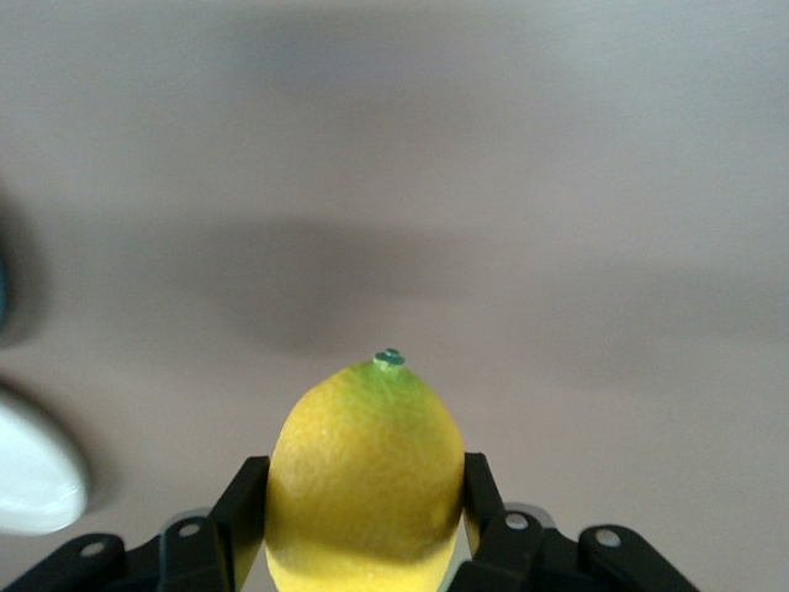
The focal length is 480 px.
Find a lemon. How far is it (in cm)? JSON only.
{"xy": [366, 476], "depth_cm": 12.4}
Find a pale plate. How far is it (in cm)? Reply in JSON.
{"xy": [36, 476], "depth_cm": 41.5}
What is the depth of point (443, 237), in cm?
26.0
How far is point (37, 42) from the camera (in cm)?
24.2
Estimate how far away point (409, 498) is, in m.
0.124
